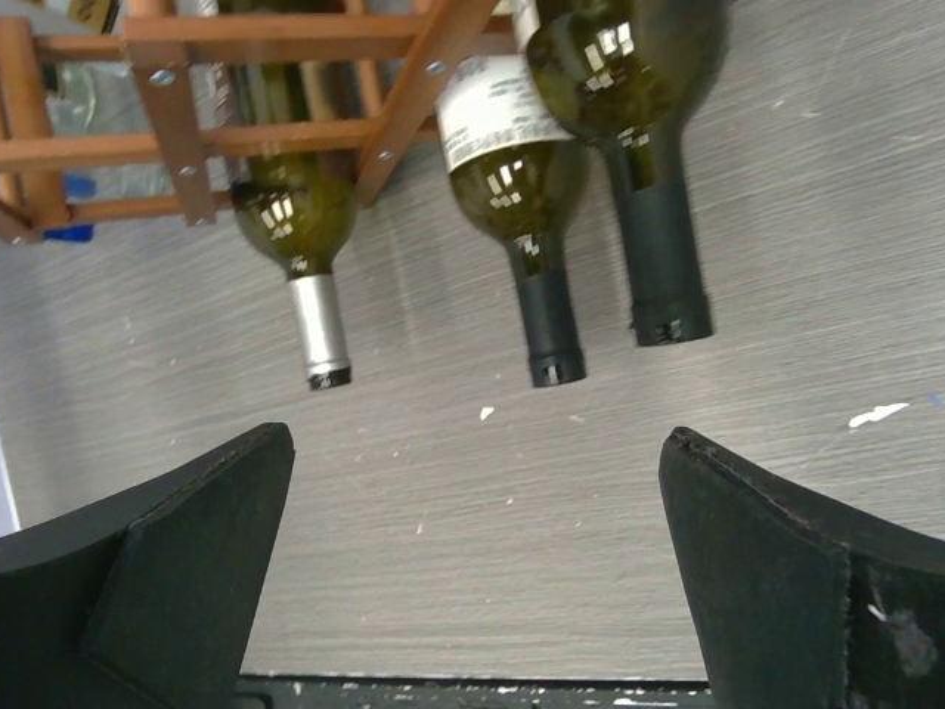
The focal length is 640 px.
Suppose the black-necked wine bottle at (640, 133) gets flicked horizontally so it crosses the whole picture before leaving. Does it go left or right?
left
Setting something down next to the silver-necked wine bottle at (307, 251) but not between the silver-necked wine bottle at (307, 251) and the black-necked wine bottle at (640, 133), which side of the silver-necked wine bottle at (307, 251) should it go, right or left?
left
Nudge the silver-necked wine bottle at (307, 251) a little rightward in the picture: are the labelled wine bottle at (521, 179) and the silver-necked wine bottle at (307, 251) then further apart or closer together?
closer together
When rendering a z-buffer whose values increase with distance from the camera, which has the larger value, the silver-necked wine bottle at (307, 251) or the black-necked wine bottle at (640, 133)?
the silver-necked wine bottle
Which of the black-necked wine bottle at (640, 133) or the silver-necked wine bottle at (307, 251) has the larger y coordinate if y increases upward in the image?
the black-necked wine bottle
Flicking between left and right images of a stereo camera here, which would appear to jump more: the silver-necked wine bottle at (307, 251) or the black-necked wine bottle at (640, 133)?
the black-necked wine bottle
